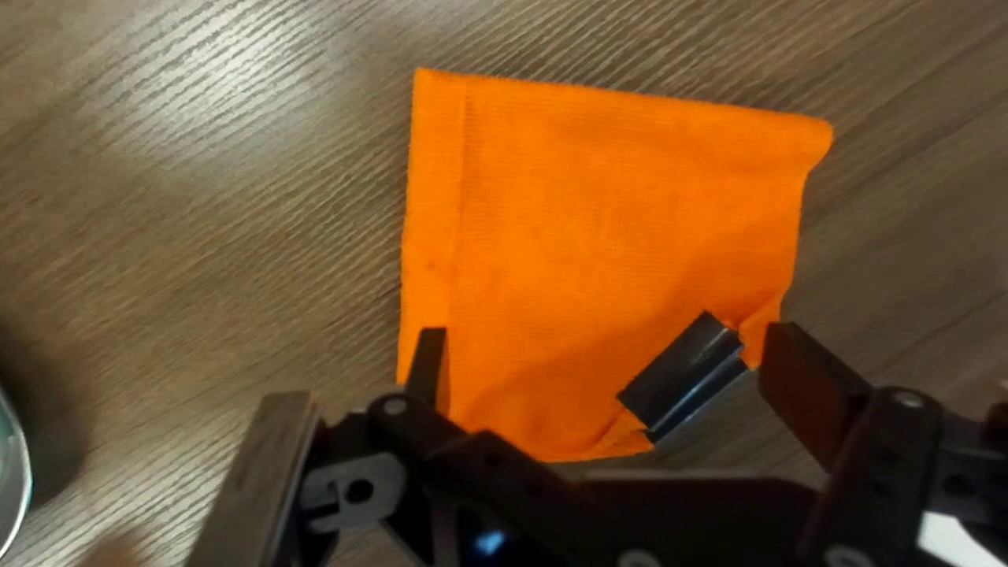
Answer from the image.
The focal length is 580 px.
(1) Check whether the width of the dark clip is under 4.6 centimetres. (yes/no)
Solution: yes
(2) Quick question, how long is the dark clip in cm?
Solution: 5.3
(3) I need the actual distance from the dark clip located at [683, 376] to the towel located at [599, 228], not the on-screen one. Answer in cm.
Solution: 7.0
